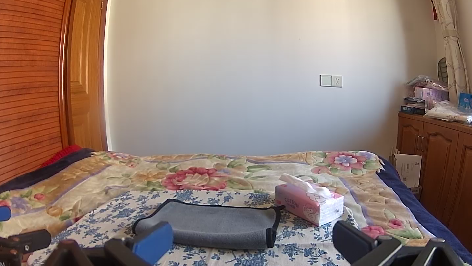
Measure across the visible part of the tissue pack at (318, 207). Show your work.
Physical size: about 17.2 cm
Edges: (275, 199), (343, 212)
Size in pixels = sqrt((343 - 275)^2 + (212 - 199)^2) = 69 px
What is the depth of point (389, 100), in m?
1.64
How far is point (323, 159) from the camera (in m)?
1.04
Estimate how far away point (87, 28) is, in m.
1.45
